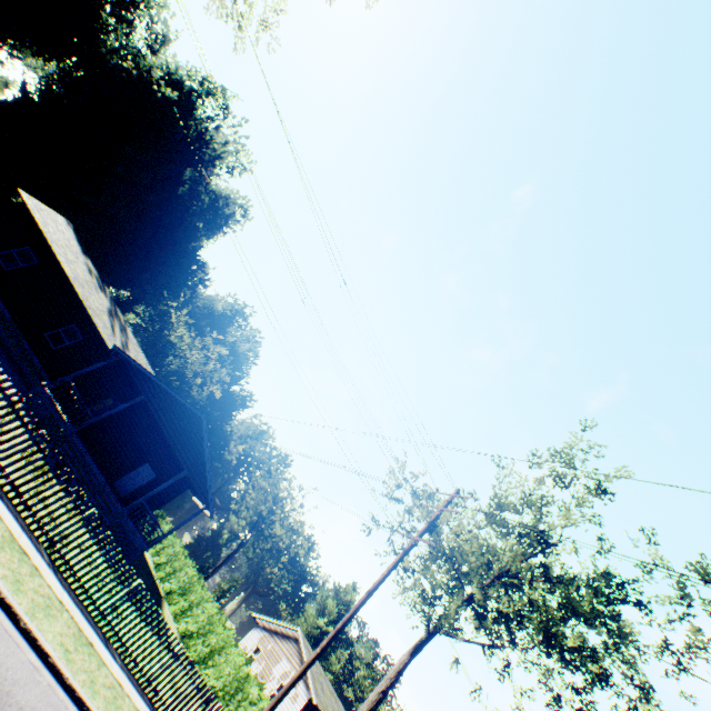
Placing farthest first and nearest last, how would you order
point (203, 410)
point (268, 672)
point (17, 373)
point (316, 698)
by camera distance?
point (203, 410) > point (268, 672) > point (316, 698) > point (17, 373)

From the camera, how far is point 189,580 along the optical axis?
25.6 m

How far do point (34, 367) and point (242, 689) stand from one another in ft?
68.1

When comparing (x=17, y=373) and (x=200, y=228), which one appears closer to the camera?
(x=17, y=373)

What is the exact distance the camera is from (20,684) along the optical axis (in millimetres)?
5340

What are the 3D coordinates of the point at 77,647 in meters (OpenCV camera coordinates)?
(-5.87, 6.15, 7.50)

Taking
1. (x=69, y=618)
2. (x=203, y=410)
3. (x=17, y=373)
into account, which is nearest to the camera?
(x=69, y=618)

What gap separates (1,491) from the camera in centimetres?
838

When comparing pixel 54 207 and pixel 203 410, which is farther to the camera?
pixel 203 410

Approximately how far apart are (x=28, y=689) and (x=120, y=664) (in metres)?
4.99

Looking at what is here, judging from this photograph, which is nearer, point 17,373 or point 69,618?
point 69,618

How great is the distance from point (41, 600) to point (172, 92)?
5744 cm

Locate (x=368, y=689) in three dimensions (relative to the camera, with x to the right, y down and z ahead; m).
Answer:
(2.75, 71.96, 76.62)

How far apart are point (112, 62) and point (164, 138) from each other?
15176mm

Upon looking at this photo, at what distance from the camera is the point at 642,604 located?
53.2 feet

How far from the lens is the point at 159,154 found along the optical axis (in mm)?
47781

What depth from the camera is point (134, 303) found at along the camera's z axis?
6100 cm

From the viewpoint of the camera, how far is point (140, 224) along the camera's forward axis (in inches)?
1689

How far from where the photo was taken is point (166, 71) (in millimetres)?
49281

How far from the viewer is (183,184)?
45312 millimetres

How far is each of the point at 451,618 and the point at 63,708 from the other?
1605 centimetres

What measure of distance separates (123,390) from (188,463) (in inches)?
286

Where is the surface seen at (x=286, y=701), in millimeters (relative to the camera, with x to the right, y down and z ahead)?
(-5246, 26146, 26859)
